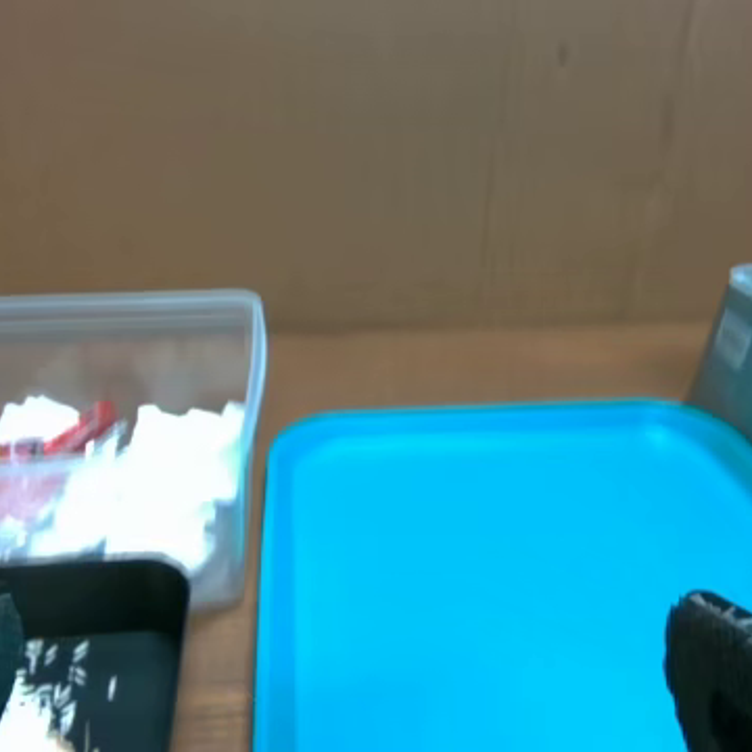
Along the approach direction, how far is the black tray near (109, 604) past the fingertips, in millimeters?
About 155 mm along the axis.
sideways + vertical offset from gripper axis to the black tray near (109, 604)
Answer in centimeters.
It's 10.5 cm to the left and 15.1 cm down in the gripper's frame.
